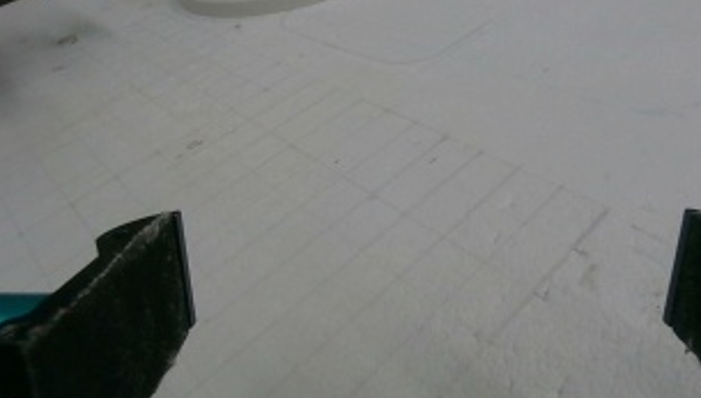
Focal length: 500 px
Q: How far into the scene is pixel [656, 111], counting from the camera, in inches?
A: 8.3 in
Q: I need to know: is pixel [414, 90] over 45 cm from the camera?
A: No
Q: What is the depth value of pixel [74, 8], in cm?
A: 48.2 cm
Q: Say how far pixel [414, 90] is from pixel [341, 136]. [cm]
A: 4.9 cm
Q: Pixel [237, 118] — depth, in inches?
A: 10.9 in
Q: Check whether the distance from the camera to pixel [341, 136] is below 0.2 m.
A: No
